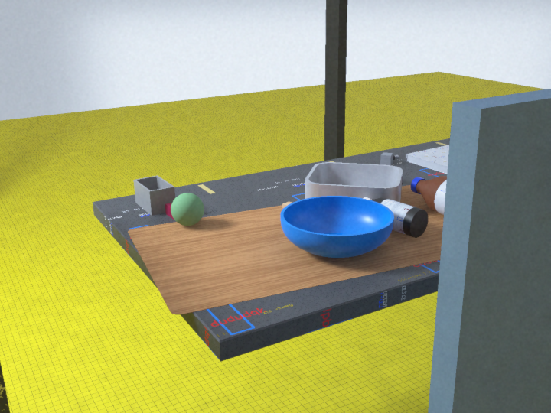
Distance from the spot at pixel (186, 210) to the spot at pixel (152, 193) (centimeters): 10.6 cm
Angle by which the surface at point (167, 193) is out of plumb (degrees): 0 degrees
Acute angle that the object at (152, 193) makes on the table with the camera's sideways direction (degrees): 59 degrees
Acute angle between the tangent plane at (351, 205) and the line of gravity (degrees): 9 degrees
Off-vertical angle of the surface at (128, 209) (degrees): 90 degrees
